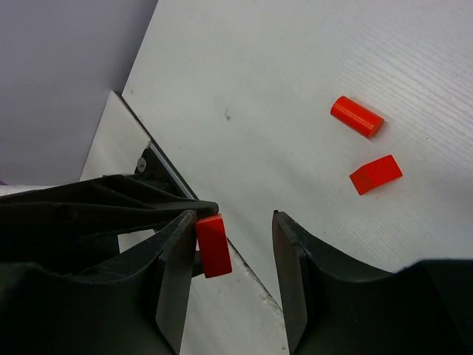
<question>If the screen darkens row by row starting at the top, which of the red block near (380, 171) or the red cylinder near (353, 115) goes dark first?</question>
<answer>The red cylinder</answer>
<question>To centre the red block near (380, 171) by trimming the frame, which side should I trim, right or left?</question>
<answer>Left</answer>
